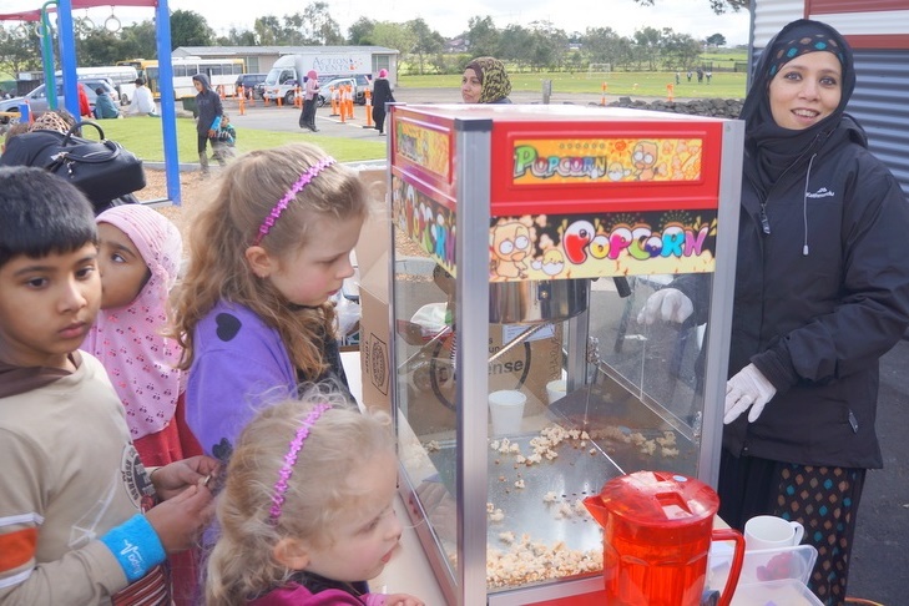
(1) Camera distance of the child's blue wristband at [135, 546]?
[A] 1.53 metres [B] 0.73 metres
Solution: [A]
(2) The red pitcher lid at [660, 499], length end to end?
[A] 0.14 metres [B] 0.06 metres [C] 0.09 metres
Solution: [A]
